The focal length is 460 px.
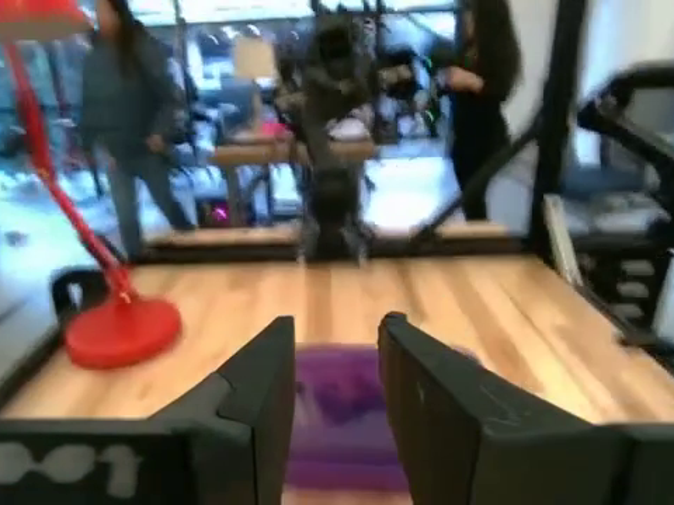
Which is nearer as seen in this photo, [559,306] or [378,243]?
[559,306]

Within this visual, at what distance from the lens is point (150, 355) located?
54.4 cm

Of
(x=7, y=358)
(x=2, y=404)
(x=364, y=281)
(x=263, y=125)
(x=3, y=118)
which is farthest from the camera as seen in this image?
(x=3, y=118)

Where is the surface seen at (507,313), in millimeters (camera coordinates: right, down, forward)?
(235, 85, 651)

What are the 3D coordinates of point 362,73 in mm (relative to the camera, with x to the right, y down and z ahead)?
(30, -215, 550)

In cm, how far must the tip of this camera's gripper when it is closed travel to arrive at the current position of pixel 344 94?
50.1

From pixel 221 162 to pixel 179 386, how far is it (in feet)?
5.83

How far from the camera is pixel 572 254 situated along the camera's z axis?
762 millimetres

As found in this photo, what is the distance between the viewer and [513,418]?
0.06 m

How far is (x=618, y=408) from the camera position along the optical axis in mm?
469

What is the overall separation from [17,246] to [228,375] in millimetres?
4196

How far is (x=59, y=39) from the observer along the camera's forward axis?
554mm

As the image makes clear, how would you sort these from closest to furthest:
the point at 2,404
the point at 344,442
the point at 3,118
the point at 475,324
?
the point at 344,442 < the point at 2,404 < the point at 475,324 < the point at 3,118

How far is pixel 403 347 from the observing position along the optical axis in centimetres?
8.8

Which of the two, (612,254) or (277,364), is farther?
(612,254)

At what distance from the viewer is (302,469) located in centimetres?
37.2

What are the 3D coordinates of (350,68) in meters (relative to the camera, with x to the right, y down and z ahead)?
(0.016, -0.235, 0.583)

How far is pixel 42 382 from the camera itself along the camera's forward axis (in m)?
0.50

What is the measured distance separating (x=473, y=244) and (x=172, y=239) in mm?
590

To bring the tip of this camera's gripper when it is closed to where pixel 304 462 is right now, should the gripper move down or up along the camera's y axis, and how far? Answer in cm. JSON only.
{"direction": "down", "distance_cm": 15.3}

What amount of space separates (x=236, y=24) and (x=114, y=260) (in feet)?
13.06

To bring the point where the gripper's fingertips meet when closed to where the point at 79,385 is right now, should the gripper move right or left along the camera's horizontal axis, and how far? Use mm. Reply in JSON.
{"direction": "left", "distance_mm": 298}

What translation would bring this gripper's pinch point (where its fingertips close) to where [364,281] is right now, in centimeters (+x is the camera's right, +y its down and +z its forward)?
(4.2, 2.7, 64.4)

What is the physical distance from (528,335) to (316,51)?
454 mm

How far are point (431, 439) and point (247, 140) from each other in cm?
229.7

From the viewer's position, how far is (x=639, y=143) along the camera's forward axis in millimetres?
851

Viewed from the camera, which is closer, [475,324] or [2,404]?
[2,404]
